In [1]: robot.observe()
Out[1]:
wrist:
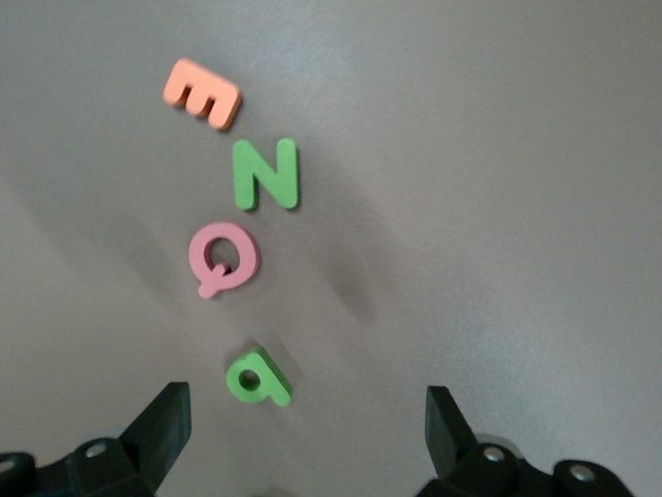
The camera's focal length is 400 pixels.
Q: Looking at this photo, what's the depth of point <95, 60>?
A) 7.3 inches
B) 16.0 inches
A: A
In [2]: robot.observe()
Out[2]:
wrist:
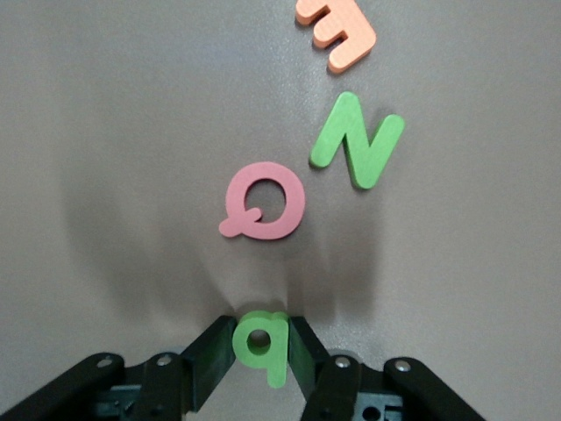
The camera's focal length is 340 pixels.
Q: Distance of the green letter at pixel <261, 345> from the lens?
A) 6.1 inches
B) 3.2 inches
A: A
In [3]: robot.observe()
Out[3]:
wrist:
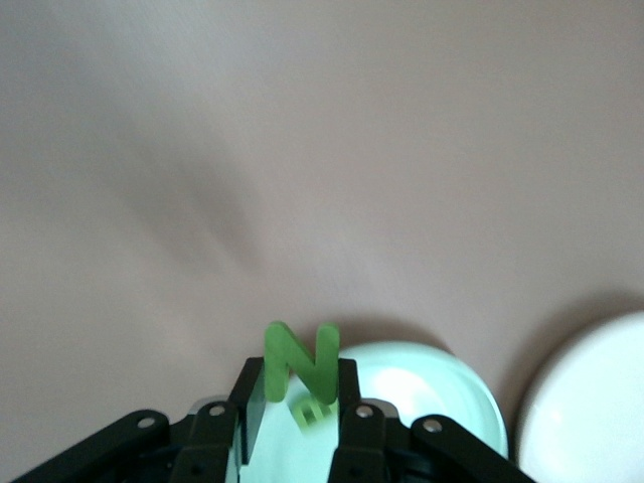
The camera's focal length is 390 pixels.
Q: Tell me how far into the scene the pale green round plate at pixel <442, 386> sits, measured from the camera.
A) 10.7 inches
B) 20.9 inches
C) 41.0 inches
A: A
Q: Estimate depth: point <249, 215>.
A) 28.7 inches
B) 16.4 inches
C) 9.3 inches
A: C
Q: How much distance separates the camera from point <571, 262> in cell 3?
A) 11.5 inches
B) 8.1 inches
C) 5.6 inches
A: A
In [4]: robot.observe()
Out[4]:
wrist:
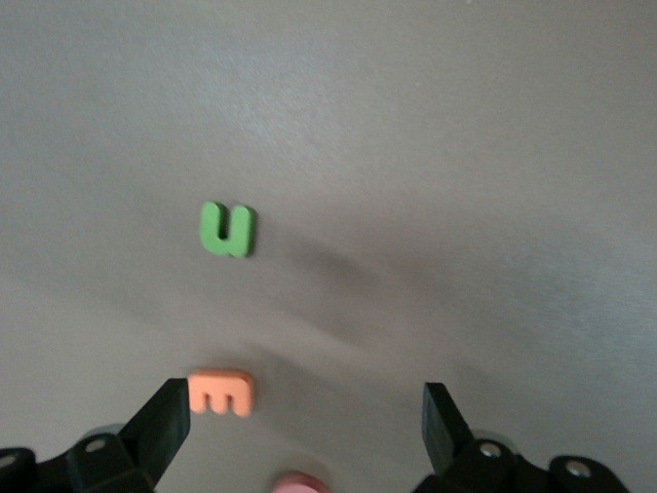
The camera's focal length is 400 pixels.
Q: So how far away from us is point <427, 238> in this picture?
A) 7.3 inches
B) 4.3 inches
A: A
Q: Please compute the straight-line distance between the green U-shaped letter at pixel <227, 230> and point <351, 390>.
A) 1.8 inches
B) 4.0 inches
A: B
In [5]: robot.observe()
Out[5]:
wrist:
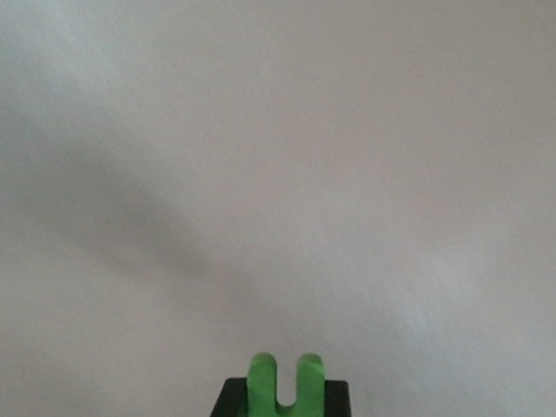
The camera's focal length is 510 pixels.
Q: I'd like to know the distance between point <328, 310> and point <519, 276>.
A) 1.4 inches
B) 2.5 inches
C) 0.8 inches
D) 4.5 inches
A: D
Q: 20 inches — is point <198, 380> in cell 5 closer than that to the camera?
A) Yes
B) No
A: A
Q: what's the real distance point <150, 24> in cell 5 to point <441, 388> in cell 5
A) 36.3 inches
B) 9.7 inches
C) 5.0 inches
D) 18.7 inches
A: B
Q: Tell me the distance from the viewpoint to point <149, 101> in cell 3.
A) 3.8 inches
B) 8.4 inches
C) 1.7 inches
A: B
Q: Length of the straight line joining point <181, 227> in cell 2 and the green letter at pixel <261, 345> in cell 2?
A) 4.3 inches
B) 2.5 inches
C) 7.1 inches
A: B
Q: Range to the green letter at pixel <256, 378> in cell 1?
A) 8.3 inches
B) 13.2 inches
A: A
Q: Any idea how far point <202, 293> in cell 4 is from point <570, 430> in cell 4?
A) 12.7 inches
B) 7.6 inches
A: B
